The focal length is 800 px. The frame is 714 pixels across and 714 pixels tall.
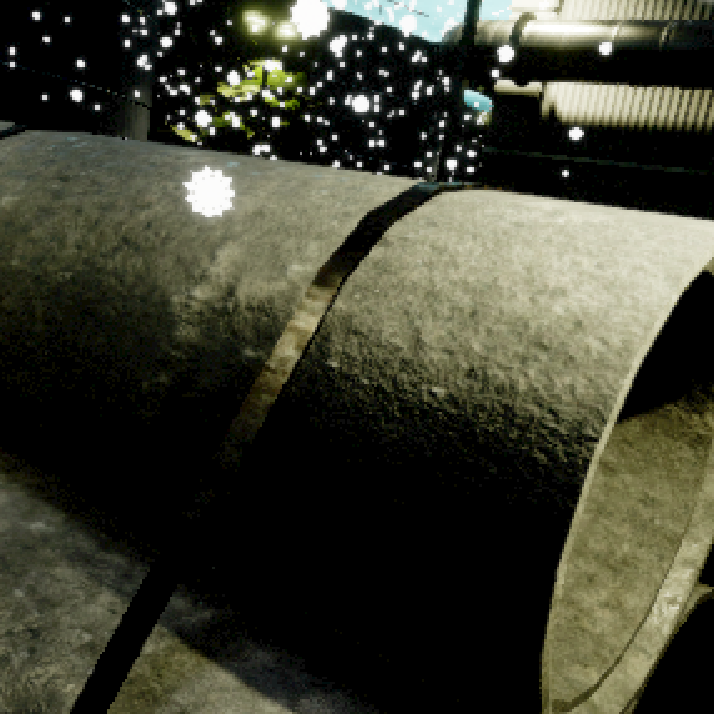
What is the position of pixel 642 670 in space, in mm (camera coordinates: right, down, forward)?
(1298, 1422, 3481)

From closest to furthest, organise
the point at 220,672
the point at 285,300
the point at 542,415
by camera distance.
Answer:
the point at 542,415
the point at 220,672
the point at 285,300

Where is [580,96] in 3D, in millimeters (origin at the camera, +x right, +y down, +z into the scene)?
(4132, -4744, 15045)

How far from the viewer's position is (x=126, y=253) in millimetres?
3632

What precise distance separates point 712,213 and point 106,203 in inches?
481

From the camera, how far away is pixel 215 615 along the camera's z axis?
3059mm

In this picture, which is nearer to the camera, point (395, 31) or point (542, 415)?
point (542, 415)

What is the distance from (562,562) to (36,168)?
11.8 feet

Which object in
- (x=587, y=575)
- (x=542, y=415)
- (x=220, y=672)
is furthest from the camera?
(x=587, y=575)

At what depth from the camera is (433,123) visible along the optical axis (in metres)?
43.6

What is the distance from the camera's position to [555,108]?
605 inches

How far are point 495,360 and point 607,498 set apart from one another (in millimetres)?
1906

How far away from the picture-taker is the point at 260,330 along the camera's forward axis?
303cm

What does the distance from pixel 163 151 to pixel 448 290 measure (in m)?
2.26

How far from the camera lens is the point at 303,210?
332 cm

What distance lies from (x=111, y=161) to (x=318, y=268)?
6.05 feet

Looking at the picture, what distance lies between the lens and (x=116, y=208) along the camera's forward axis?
3866 mm

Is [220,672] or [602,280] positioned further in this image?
[220,672]

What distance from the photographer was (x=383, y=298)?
9.19ft

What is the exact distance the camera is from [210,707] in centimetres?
259

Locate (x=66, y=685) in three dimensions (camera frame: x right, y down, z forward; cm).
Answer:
(-102, 116, 276)

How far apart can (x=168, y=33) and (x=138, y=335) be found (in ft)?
134

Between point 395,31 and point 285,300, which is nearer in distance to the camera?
point 285,300
